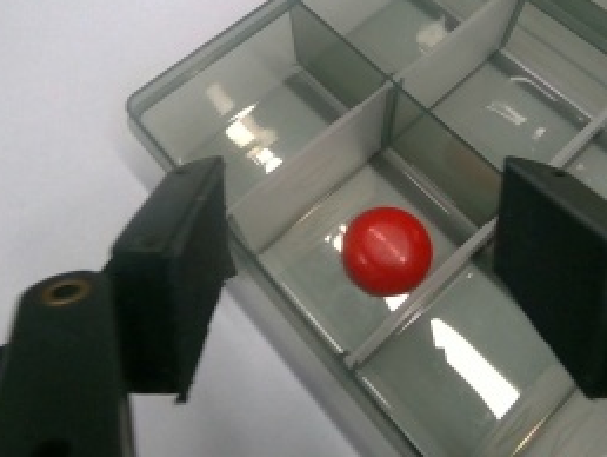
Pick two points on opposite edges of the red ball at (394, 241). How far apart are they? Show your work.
Real size ≈ 3.0 cm
Endpoints: (353, 283), (418, 218)
Size in the image = √((418 − 353)² + (283 − 218)²) = 92 px
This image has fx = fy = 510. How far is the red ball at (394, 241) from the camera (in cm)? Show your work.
Distance from the camera = focal length × real size / size in the image = 510 × 3.0 / 92 = 16.6 cm
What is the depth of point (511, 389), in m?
0.150
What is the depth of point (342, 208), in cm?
17.6
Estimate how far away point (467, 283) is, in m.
0.163
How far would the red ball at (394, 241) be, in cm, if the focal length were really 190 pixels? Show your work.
Distance from the camera = focal length × real size / size in the image = 190 × 3.0 / 92 = 6.2 cm
